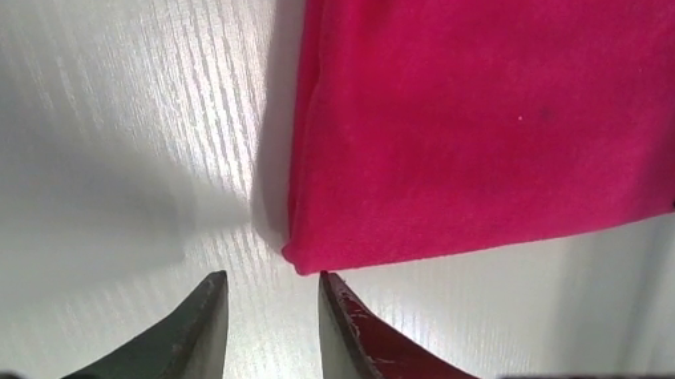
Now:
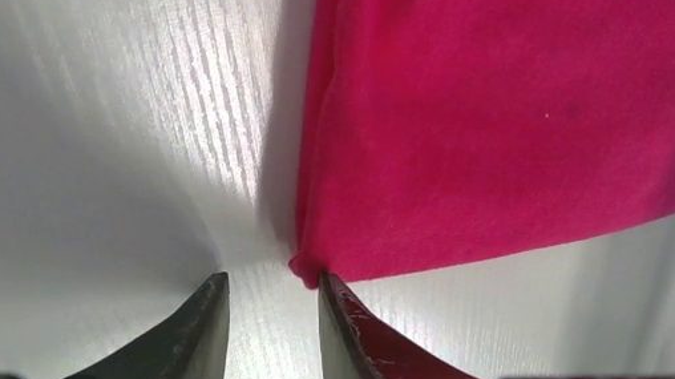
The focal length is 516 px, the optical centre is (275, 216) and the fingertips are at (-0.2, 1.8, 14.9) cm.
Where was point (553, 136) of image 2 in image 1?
[527, 137]
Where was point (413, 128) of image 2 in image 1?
[395, 128]
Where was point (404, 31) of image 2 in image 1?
[384, 40]
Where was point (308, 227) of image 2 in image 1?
[298, 217]
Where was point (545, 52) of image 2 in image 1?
[516, 60]
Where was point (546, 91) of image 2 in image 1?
[519, 95]
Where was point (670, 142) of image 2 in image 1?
[640, 146]
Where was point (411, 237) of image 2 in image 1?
[393, 227]
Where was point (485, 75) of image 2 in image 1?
[460, 80]
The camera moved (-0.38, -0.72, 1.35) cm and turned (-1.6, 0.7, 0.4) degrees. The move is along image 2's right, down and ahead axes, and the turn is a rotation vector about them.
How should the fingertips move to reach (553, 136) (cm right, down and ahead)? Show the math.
Match in image 1: (527, 137)
Lens distortion: small
Corrected for the turn = (527, 137) rotated by (1.6, -0.7, -0.4) degrees = (520, 121)
Parallax in x = 520 − 553 = -33 px
Pixels from centre = 520 − 275 = 245 px
Depth = (focal length × move right − pixels from centre × move ahead) / parallax = (516 × (-0.38) − 245 × 1.35) / (-33) = (-196.08 − 330.75) / (-33) = -526.83 / (-33) = 16.0 cm
Right of the camera = (x − centre x) × depth / focal length = (553 − 275) × 16.0 / 516 = 8.6 cm
Down from the camera = (y − centre y) × depth / focal length = (136 − 216) × 16.0 / 516 = -2.5 cm
From the fingertips = (right, down, depth) − fingertips = (8.6, -2.5, 16.0) − (-0.2, 1.8, 14.9) = (8.8, -4.3, 1.1) cm
Between the fingers? no
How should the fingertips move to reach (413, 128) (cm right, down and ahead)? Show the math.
Match in image 1: (395, 128)
Lens distortion: small
Corrected for the turn = (395, 128) rotated by (1.6, -0.7, -0.4) degrees = (388, 113)
Parallax in x = 388 − 413 = -25 px
Pixels from centre = 388 − 275 = 113 px
Depth = (focal length × move right − pixels from centre × move ahead) / parallax = (516 × (-0.38) − 113 × 1.35) / (-25) = (-196.08 − 152.55) / (-25) = -348.63 / (-25) = 13.9 cm
Right of the camera = (x − centre x) × depth / focal length = (413 − 275) × 13.9 / 516 = 3.7 cm
Down from the camera = (y − centre y) × depth / focal length = (128 − 216) × 13.9 / 516 = -2.4 cm
From the fingertips = (right, down, depth) − fingertips = (3.7, -2.4, 13.9) − (-0.2, 1.8, 14.9) = (3.9, -4.2, -1.0) cm
Between the fingers? no
